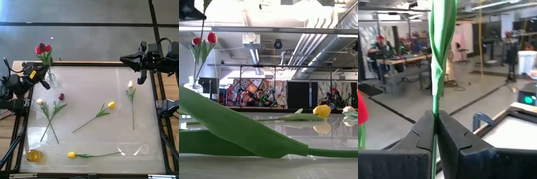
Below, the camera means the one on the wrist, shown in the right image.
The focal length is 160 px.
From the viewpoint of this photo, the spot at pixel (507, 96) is 3.440m away.
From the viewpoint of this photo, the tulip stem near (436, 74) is 0.091m away.
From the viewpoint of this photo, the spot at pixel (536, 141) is 0.614m away.
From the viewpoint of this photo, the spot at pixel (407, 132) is 2.248m away.
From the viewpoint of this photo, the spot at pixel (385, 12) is 4.737m away.
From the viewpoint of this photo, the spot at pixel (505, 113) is 0.799m away.
